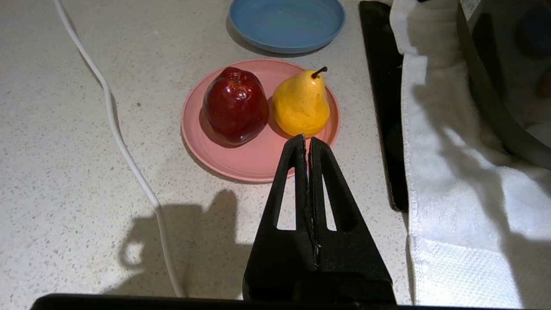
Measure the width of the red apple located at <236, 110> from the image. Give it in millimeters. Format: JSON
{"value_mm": 75}
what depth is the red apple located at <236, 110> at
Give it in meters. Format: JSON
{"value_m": 0.290}
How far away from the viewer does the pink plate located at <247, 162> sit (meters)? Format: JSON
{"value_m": 0.337}
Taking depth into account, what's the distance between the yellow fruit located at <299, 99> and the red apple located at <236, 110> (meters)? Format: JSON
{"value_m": 0.071}
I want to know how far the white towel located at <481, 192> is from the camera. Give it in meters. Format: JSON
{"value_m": 0.321}
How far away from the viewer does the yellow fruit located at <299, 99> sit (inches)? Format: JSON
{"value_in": 12.1}
